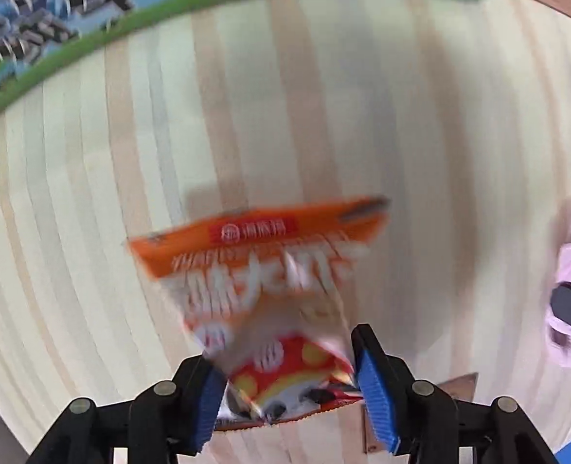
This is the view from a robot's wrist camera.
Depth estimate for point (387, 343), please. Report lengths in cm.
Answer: approximately 15.8 centimeters
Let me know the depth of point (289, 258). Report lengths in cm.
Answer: approximately 9.8 centimeters
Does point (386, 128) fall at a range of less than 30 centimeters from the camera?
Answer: yes
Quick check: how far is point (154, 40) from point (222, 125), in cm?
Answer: approximately 6.5 centimeters
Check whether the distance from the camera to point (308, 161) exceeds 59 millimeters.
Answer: yes
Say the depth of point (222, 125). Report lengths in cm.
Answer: approximately 13.4 centimeters
